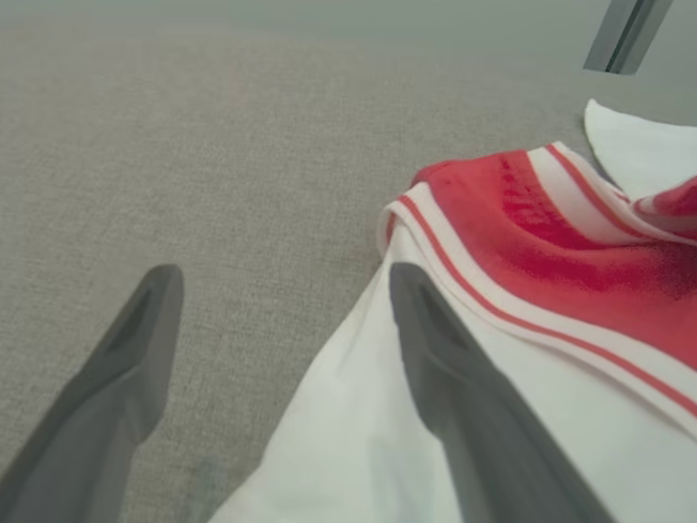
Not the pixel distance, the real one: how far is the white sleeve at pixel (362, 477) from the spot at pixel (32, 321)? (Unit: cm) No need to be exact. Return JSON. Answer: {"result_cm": 12}
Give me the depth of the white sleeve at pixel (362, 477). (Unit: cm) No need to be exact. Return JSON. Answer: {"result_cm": 13}
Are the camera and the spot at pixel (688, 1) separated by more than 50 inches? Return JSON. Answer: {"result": false}
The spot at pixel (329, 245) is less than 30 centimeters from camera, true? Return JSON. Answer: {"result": true}
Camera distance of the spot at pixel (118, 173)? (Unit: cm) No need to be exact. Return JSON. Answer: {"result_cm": 23}
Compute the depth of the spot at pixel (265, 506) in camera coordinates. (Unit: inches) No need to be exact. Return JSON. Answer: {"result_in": 5}
